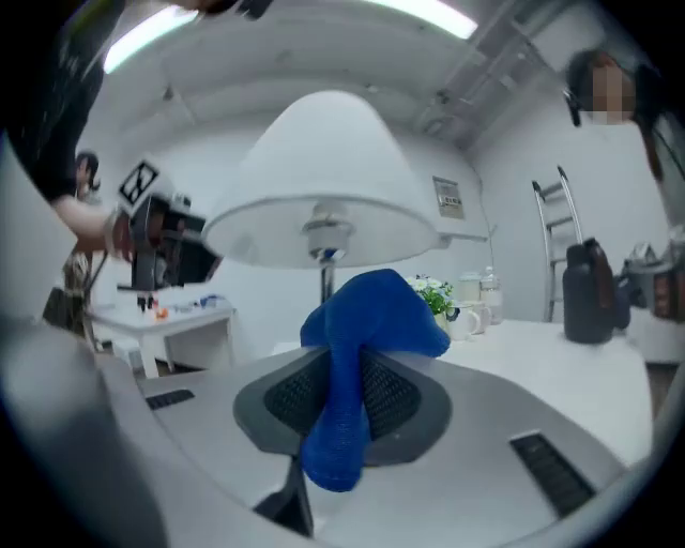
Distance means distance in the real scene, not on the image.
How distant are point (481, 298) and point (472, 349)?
294 mm

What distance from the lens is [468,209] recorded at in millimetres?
1786

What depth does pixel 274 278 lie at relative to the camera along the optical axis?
151.0 centimetres

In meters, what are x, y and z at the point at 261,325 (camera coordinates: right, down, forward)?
(-0.812, 0.562, 1.439)

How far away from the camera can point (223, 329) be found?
1.350 metres

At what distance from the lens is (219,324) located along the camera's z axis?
1346 mm

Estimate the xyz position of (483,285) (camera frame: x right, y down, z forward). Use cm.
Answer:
(52.0, 6.2, 49.6)

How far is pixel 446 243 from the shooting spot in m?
1.813

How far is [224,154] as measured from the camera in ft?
4.670

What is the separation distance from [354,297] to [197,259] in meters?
0.223

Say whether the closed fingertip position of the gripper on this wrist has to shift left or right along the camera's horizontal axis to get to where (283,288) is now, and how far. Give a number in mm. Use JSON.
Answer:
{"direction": "left", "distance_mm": 591}

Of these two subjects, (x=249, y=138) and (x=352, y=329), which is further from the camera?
(x=249, y=138)

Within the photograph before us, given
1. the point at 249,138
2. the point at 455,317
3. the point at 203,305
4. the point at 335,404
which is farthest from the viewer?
the point at 249,138

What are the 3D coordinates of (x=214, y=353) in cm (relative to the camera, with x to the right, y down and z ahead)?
(-135.6, 88.9, 130.6)

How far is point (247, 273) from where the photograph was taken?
1.477 meters

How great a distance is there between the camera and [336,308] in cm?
10.2

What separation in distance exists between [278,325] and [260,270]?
576 millimetres

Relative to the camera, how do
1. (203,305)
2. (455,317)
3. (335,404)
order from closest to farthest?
(335,404) → (455,317) → (203,305)

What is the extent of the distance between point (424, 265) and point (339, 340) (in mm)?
1889

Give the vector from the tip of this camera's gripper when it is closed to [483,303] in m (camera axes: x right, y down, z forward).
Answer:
(0.439, 0.056, 0.302)

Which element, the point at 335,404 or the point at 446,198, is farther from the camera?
the point at 446,198

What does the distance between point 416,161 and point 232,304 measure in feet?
8.896

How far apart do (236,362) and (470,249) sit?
9.890 feet

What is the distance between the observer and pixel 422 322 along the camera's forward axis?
4.03 inches

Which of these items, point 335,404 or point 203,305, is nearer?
point 335,404

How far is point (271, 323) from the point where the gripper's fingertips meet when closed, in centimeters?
159.8

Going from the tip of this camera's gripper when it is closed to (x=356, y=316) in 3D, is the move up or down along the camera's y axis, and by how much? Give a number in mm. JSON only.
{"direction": "up", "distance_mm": 23}
